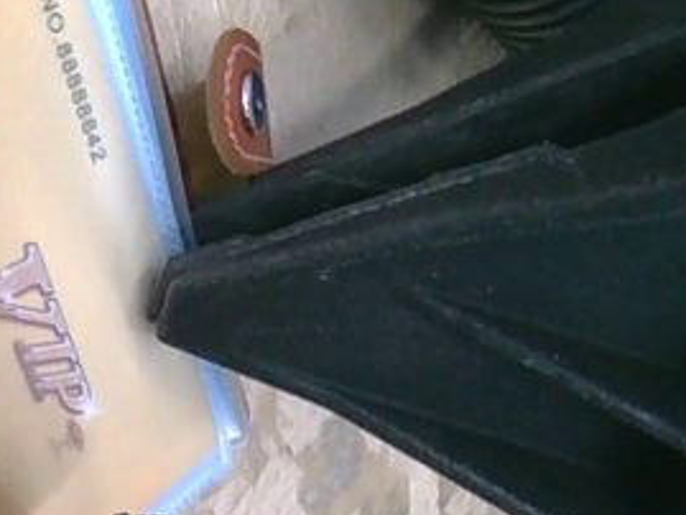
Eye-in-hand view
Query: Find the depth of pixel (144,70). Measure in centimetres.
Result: 16.7 cm
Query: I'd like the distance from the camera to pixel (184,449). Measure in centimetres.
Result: 17.9 cm
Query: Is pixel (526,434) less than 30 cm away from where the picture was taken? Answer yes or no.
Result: yes
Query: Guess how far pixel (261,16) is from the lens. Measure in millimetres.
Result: 211 mm
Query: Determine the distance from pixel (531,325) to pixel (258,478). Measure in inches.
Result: 3.4 in
